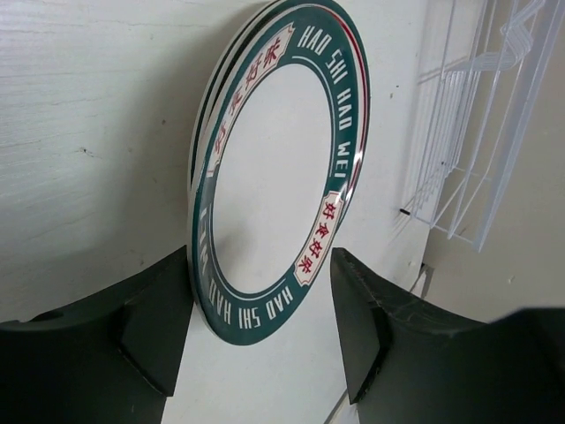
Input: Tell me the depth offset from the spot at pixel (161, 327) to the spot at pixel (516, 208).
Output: around 645 millimetres
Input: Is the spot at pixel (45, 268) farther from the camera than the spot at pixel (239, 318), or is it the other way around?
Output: the spot at pixel (239, 318)
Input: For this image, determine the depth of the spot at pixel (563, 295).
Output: around 753 millimetres
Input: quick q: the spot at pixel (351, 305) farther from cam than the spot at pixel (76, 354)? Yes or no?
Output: yes
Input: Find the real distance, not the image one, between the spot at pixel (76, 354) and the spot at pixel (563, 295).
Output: around 973 millimetres
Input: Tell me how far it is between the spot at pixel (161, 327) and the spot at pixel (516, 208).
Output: around 855 millimetres
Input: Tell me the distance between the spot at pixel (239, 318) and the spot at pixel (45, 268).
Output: around 106 millimetres
